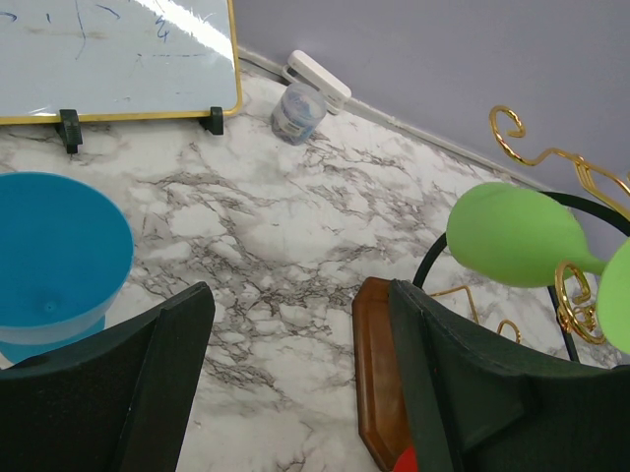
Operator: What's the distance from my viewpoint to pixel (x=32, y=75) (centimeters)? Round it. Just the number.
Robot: 33
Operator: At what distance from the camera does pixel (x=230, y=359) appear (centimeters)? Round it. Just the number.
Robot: 37
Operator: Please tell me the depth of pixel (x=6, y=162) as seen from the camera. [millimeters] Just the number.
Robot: 338
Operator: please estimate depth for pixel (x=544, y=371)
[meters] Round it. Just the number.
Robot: 0.06
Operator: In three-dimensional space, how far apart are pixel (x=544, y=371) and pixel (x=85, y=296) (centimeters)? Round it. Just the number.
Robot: 28
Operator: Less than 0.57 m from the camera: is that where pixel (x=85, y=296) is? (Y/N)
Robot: Y
